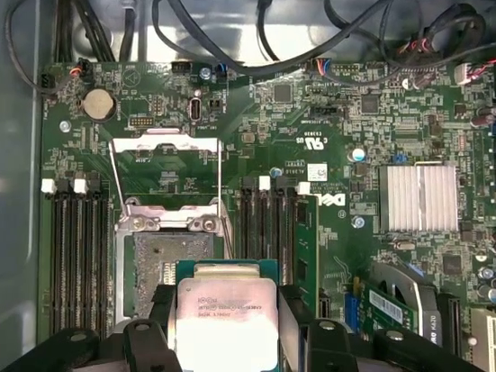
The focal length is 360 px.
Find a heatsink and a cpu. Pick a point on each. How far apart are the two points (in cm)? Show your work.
Heatsink: at (418, 199), depth ~ 22.5 cm
Cpu: at (222, 322), depth ~ 14.9 cm
Gap in the image plane ~ 13.5 cm
Depth gap = 22.5 - 14.9 = 7.6 cm
Total distance = sqrt(gap in the image plane**2 + depth gap**2) = sqrt(13.5**2 + 7.6**2) = 15.5 cm
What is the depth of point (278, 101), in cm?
23.8
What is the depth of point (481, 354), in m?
0.222
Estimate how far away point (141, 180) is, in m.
0.237
